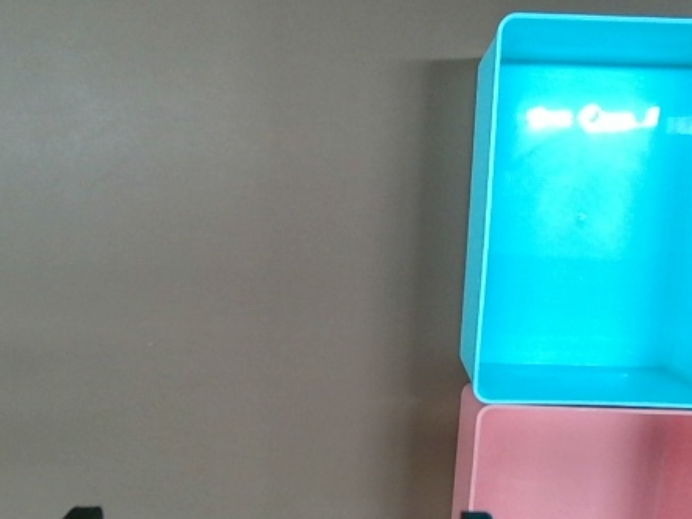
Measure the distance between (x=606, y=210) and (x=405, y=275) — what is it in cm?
21.0

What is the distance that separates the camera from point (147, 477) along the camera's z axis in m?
0.618

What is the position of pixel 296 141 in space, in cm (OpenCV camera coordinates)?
(-4.9, -11.3, 59.5)

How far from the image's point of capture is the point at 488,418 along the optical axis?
2.035 feet

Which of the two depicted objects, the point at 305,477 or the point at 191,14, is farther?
the point at 305,477

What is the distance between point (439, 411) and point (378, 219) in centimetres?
20.8

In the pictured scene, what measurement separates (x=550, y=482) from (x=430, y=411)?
151 mm

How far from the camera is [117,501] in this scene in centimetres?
61.9

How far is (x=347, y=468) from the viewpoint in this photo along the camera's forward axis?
62.4 cm

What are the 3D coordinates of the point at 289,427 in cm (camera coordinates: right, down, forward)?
(-5.9, 17.5, 61.8)

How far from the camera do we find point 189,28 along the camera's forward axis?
1.916 feet

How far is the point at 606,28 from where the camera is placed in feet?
1.690

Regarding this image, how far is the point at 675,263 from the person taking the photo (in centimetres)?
61.8

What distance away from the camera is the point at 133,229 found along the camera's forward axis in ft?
1.959

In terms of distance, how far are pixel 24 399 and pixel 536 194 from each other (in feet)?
1.847

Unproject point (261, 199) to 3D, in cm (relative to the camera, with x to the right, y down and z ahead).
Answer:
(-8.3, -5.8, 59.9)

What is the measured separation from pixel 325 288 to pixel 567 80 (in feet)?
1.014

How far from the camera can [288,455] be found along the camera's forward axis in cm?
62.1

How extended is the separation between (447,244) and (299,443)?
0.255 metres
